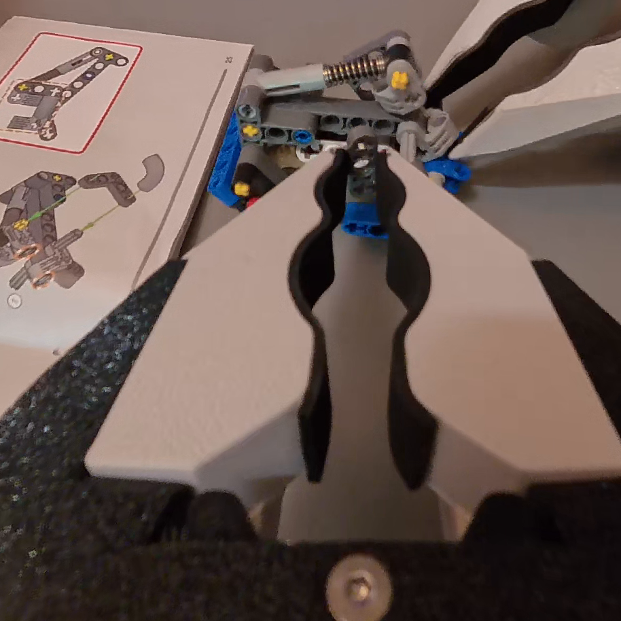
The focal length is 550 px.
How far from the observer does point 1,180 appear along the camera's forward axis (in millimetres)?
190

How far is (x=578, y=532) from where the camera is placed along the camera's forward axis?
6.1 centimetres

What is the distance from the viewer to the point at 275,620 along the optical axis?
54 mm

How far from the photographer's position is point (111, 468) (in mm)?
71

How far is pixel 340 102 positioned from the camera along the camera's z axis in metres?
0.149

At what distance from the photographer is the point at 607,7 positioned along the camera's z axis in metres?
0.164

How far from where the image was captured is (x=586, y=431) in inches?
2.72

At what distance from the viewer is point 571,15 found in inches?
6.37

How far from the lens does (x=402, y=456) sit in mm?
83

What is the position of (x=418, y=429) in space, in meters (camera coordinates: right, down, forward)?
(0.015, 0.014, 0.074)

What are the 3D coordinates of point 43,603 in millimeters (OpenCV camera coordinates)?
(-24, 26, 61)
